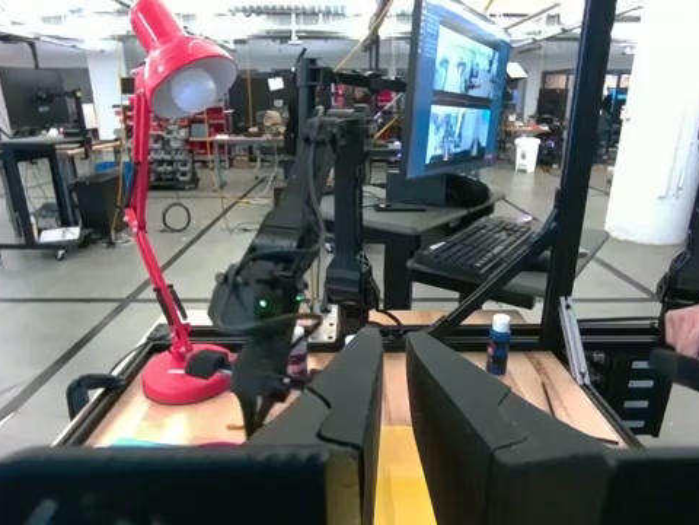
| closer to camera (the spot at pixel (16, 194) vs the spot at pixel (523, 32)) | the spot at pixel (16, 194) |
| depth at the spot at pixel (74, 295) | 2.56 m |
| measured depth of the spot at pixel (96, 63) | 4.14 m |
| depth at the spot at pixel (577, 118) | 0.62 m |
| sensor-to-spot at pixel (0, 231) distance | 3.40 m |
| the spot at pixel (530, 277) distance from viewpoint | 0.91 m |
